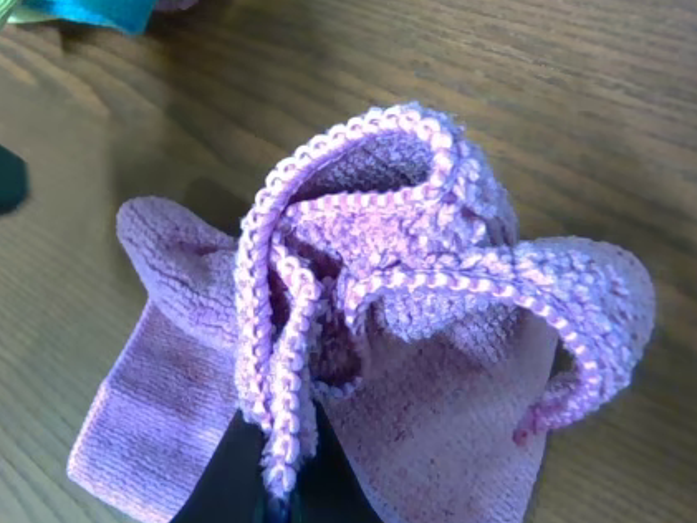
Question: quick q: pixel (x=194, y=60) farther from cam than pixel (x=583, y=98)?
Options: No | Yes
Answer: Yes

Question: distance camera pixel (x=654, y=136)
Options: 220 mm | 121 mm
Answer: 220 mm

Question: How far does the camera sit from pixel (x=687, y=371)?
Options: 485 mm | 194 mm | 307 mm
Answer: 194 mm

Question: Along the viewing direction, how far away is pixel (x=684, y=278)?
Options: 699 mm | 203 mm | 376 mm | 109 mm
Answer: 203 mm

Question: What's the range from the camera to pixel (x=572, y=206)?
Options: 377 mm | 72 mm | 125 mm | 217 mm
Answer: 217 mm

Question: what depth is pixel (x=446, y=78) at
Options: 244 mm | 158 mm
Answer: 244 mm

